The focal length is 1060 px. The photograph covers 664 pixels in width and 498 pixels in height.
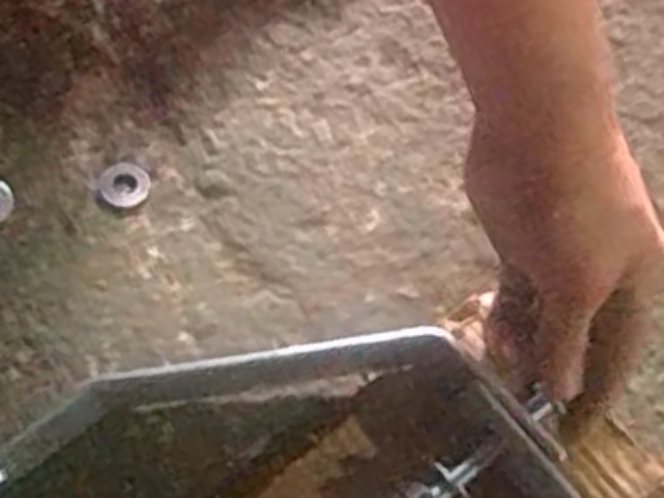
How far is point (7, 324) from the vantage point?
0.521m

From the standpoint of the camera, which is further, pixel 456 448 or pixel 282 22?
pixel 282 22

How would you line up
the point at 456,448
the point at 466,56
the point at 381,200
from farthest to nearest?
the point at 381,200
the point at 456,448
the point at 466,56

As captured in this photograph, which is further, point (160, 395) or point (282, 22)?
point (282, 22)

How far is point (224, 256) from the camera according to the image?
1.771 feet

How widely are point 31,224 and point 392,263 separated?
18.4 cm

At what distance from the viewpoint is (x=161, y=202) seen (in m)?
0.549

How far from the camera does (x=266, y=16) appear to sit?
59.3 cm

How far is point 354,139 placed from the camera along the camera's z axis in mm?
568

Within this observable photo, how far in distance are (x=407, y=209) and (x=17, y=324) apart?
0.673 feet

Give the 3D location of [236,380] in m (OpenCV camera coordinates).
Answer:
(-0.047, 0.064, 0.514)

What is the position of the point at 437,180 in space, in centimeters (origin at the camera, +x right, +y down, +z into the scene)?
(5.6, -3.6, 56.2)

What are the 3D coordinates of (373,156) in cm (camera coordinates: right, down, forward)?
(2.2, -4.9, 56.6)

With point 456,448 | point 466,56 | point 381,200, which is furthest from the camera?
point 381,200

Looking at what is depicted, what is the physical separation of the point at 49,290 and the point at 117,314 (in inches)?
1.42

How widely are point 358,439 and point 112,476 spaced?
11.7 cm

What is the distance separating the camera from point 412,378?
0.508 meters

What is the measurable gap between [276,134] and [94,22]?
121mm

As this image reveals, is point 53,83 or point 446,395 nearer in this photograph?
point 446,395

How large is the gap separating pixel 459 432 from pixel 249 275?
0.435 feet

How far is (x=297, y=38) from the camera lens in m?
0.591

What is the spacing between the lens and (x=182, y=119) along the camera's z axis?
566 millimetres

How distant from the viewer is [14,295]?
1.727ft
